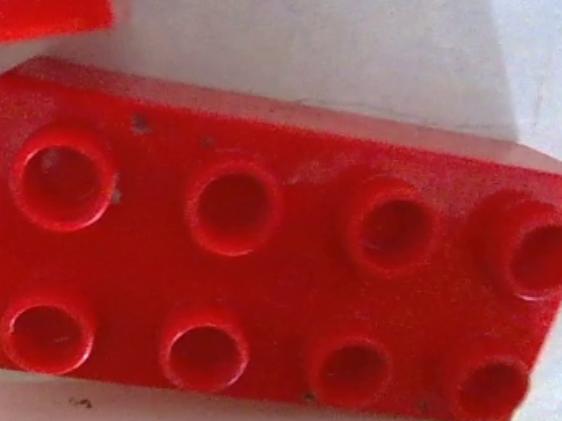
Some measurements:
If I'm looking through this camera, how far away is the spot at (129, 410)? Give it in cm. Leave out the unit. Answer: 7.7
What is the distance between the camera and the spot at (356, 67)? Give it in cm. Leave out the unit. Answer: 8.2
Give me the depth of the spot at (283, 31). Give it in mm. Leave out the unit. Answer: 79
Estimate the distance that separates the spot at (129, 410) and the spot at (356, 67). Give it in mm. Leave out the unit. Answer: 51
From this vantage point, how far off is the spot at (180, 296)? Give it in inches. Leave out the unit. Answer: 2.7
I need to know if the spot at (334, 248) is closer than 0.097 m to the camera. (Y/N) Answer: Y
